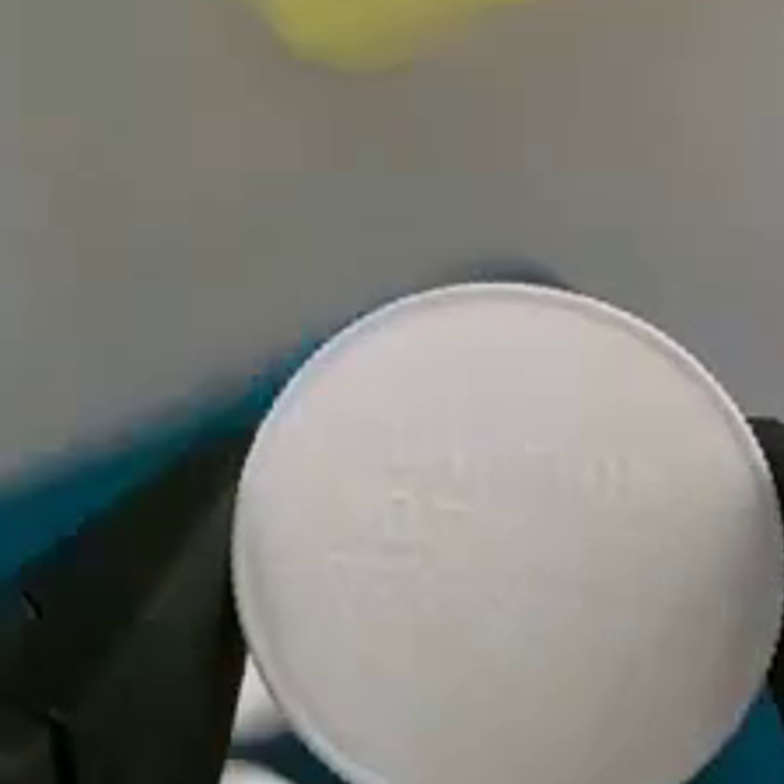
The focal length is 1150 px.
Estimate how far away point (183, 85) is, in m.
0.348
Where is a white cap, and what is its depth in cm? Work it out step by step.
Position in the image: (509, 537)
Endpoints: (266, 682), (751, 439)
Apparent size = √((751 - 266)² + (682 - 439)²) = 542 px
True size ≈ 4.4 cm
Distance from the camera = focal length · true size / apparent size = 1150 · 4.4 / 542 = 9.3 cm
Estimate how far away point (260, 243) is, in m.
0.324
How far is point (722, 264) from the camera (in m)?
0.307
